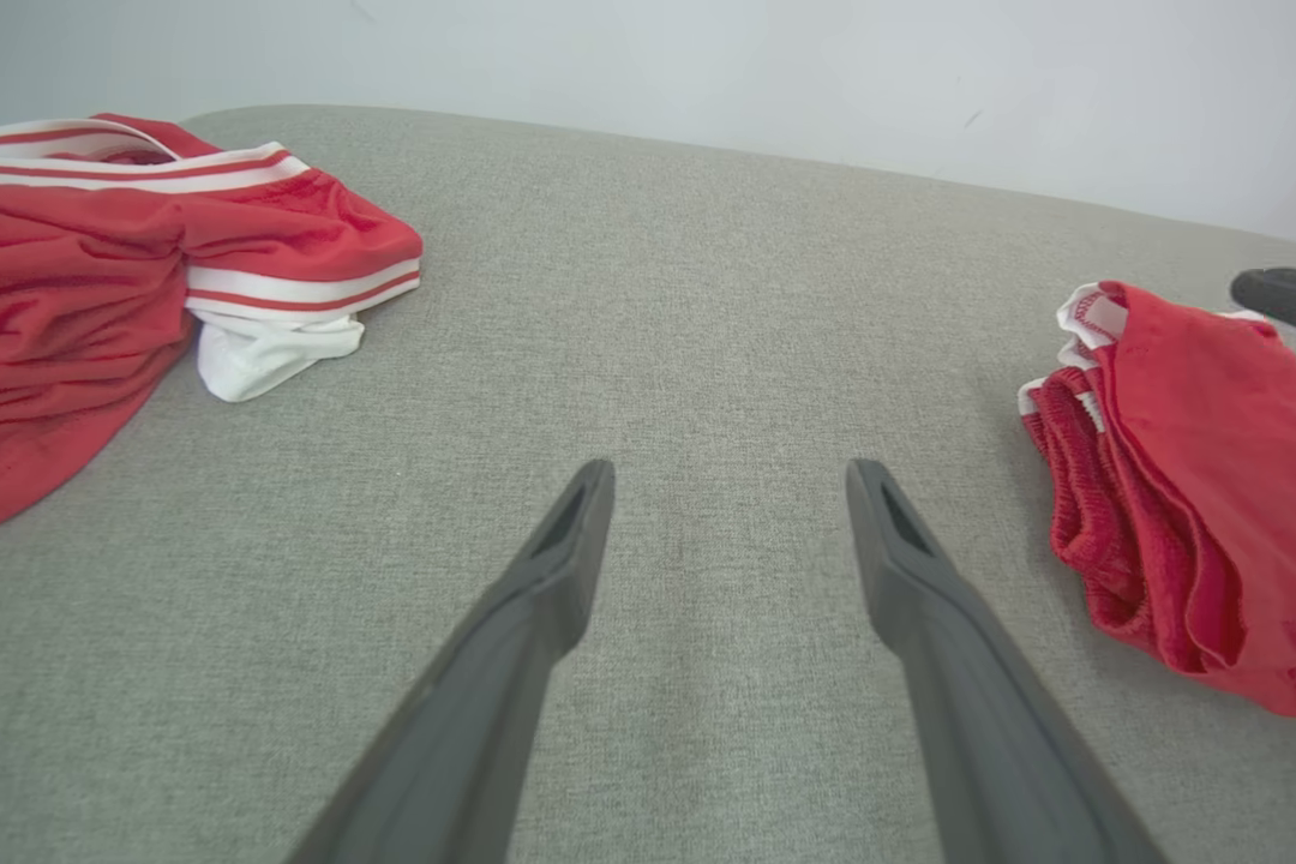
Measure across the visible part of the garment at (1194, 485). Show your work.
True size ≈ 15.8 cm
Edges: (1119, 283), (1279, 712)
Size in the image = √((1279 - 1119)² + (712 - 283)²) = 458 px
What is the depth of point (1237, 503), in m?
0.199
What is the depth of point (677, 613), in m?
0.194
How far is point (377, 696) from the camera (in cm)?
16.7
